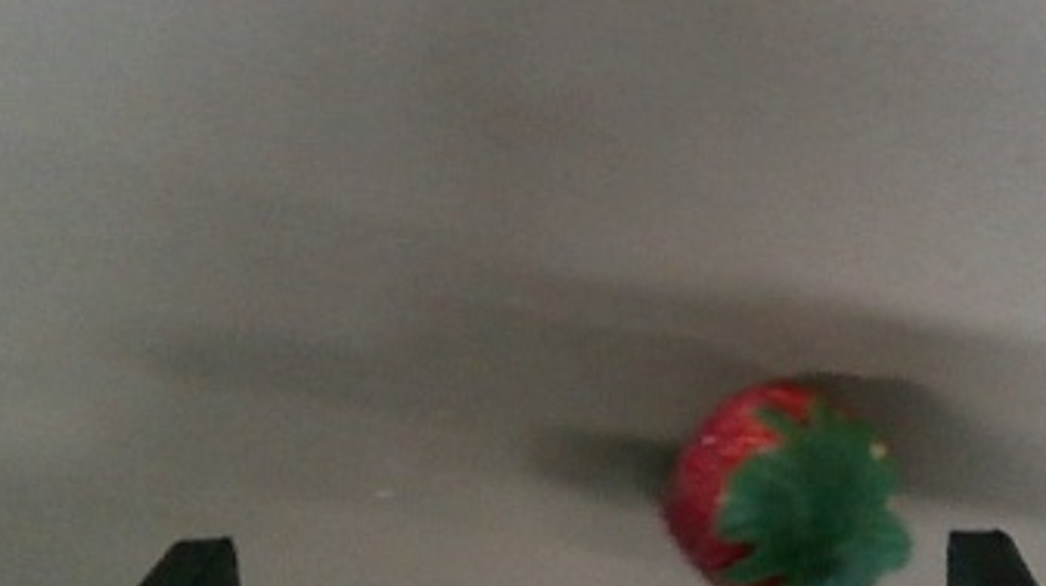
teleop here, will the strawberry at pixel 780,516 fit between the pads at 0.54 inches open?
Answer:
nope
